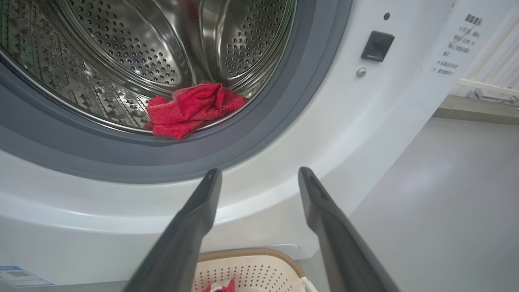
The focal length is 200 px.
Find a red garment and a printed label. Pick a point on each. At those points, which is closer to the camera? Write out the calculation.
Red garment: pixel (190, 108), depth ~ 24.0 cm
Printed label: pixel (458, 44), depth ~ 14.8 cm
Compare the depths: 14.8 < 24.0
Answer: printed label
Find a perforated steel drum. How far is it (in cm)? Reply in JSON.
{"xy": [134, 52], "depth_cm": 43.7}
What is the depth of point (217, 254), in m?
0.309
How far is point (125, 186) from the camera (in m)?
0.209
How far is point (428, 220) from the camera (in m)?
0.597
